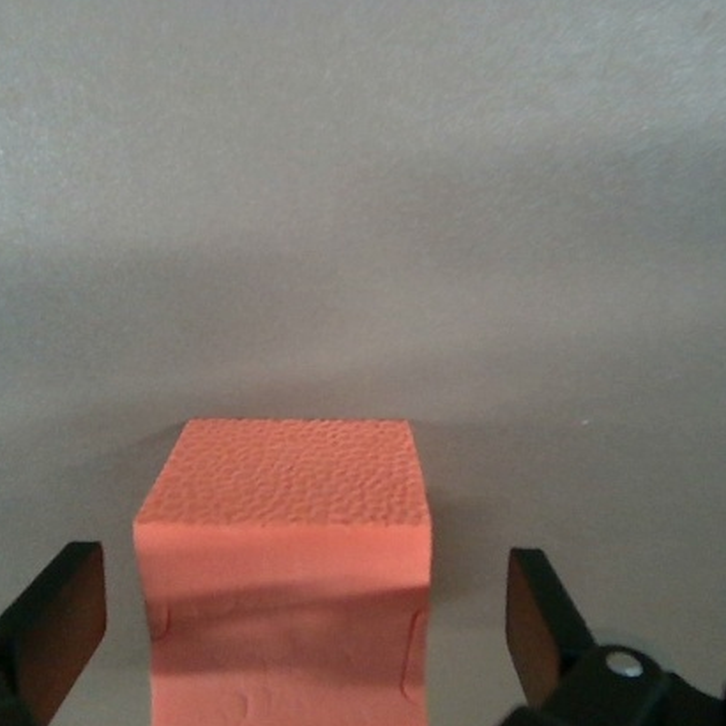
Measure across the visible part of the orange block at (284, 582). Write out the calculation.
Physical span ≈ 5.4 cm
Endpoints: (142, 582), (428, 582)
Apparent span = 428 - 142 = 286 px
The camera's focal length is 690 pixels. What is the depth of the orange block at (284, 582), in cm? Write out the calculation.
Distance = focal length * physical span / apparent span = 690 * 5.4 / 286 = 13.0 cm
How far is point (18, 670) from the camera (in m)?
0.114
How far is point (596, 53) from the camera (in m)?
0.165
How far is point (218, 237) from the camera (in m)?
0.174
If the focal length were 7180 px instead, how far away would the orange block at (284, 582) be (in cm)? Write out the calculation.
Distance = focal length * physical span / apparent span = 7180 * 5.4 / 286 = 135.6 cm
